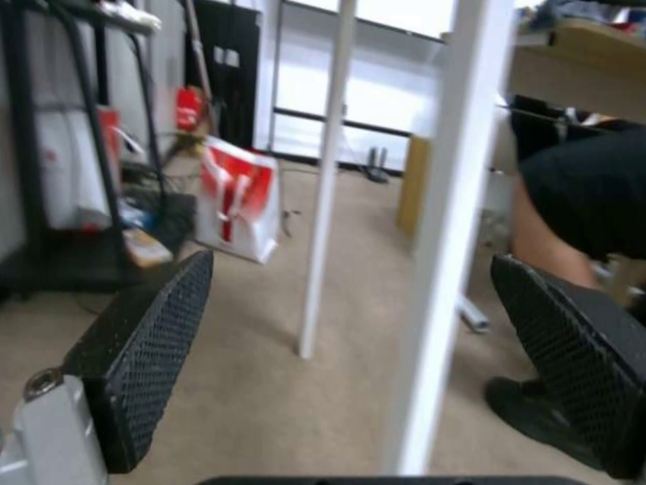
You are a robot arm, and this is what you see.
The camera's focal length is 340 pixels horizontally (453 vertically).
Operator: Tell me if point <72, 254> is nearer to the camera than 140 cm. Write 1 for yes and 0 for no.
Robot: 1
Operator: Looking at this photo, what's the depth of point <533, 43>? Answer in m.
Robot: I'd estimate 0.980 m.
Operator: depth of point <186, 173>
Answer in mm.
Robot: Maybe 2081 mm.
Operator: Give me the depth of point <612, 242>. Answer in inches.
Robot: Roughly 25.4 in from the viewpoint.
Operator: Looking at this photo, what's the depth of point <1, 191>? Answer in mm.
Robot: Somewhere near 880 mm.
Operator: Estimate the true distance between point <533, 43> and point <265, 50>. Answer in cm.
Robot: 214.7 cm
